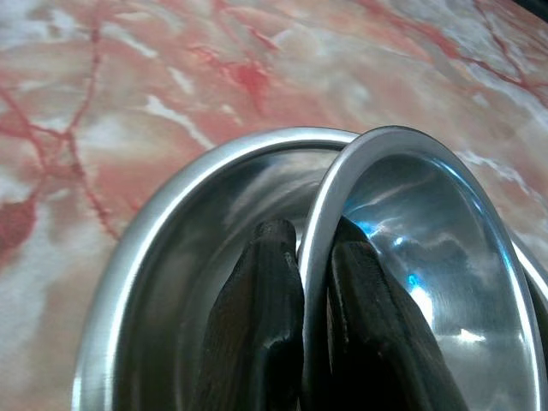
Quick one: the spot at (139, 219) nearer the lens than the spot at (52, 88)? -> yes
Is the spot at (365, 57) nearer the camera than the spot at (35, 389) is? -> no
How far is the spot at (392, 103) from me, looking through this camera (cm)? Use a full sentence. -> The depth of the spot at (392, 103) is 27.1 cm.
